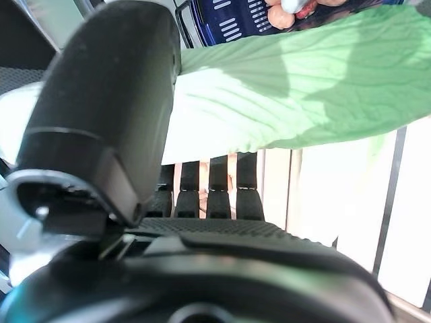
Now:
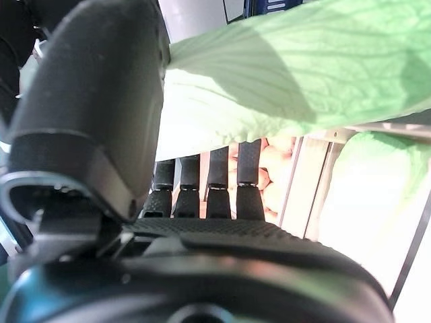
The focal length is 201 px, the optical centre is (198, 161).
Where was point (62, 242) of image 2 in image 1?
moved
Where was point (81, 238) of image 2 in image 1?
moved
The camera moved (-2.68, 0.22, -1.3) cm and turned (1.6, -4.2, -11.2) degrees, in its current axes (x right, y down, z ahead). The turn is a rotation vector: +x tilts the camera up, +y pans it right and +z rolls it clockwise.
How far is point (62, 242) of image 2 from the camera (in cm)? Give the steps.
Same point in image 1: it moved, so can't triangulate
Estimated depth: about 5.2 cm
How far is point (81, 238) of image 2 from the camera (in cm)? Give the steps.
Same point in image 1: it moved, so can't triangulate
Estimated depth: about 5.3 cm
